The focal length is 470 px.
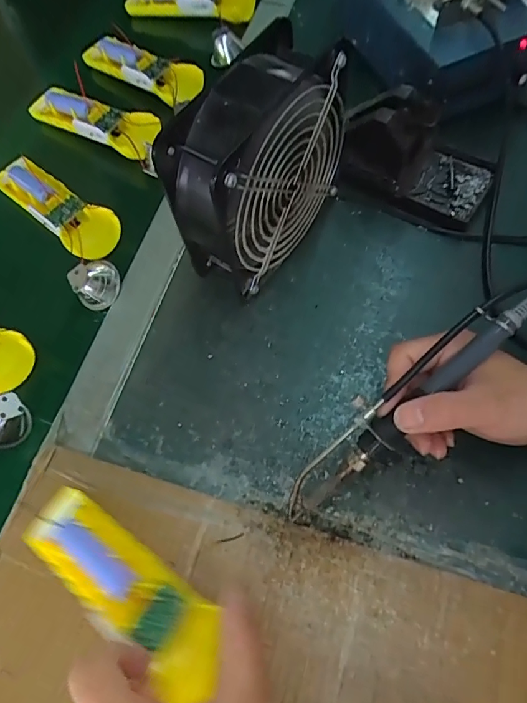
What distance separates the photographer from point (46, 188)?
0.41 m

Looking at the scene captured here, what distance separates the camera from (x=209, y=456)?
34.8 cm

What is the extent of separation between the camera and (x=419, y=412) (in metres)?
0.28

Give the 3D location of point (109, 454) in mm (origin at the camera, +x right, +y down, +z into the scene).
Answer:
(-113, 76, 349)

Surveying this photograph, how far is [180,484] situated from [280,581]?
9.4cm

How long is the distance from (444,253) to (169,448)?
27.7 centimetres

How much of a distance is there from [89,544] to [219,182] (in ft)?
0.75

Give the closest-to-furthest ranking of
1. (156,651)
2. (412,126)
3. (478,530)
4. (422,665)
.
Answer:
(156,651) < (422,665) < (478,530) < (412,126)

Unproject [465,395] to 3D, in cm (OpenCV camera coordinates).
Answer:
(11.7, 2.6, 27.5)

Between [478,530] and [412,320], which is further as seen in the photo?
[412,320]

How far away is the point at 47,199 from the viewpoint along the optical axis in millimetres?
406

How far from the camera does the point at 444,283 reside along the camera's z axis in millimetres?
391

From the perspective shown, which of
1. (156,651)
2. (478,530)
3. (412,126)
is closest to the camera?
(156,651)

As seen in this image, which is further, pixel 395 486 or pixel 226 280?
pixel 226 280

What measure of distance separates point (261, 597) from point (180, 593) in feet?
0.19

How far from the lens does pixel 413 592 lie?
297 mm

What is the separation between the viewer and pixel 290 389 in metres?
0.36

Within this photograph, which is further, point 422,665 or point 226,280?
point 226,280

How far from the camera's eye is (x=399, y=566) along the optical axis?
305mm

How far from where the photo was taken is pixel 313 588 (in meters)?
0.30

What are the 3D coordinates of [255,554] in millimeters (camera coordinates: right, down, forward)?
(-5, 134, 314)

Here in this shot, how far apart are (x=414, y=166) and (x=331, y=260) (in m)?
0.10

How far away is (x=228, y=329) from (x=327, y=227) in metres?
0.12
